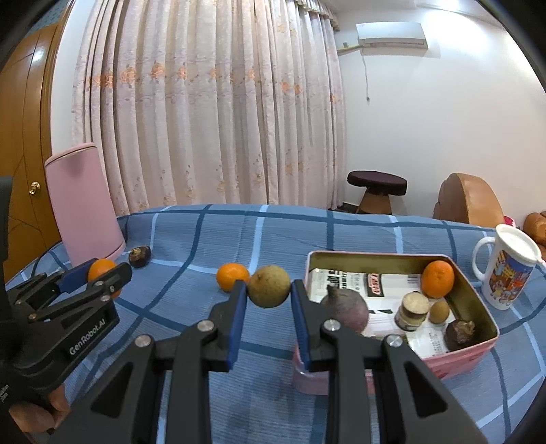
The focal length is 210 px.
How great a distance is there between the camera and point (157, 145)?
2.867ft

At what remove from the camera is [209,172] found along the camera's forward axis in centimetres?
118.0

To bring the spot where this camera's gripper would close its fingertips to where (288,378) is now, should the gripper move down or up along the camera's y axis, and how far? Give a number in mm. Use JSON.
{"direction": "down", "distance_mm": 86}

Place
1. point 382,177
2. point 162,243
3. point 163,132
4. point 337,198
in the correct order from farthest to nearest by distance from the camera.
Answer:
point 337,198, point 382,177, point 163,132, point 162,243

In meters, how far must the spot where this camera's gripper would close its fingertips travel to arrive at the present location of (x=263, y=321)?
0.10

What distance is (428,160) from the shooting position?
166.8 cm

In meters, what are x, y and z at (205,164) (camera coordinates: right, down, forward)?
(-0.357, -0.410, 1.152)

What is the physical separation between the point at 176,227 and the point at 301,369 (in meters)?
0.31

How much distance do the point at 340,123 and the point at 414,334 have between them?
94.08 inches

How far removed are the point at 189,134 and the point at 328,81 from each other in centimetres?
165.0

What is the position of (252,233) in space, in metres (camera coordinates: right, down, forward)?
(-0.021, -0.001, 0.316)

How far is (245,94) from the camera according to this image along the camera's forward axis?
112.2cm

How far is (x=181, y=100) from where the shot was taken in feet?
2.94

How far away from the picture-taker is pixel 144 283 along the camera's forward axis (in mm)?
267

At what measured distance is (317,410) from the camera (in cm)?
11.5

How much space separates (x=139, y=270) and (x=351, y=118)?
259.4 cm

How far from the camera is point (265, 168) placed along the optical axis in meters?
1.47

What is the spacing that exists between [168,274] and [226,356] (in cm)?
25.7

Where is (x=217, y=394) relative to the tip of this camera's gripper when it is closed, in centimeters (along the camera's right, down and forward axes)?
(-4.0, 9.4, 0.0)

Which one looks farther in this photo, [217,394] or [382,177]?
[382,177]

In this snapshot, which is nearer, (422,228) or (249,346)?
(249,346)

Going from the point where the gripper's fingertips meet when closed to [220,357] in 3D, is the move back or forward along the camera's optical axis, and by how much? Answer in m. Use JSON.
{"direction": "back", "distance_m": 0.063}

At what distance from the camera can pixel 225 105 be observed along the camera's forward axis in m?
1.09

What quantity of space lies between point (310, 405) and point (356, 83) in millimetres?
2739

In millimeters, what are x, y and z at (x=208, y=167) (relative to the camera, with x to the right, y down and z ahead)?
(-345, -391, 1166)

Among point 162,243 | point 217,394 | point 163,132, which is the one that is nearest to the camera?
point 217,394

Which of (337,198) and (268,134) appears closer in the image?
(268,134)
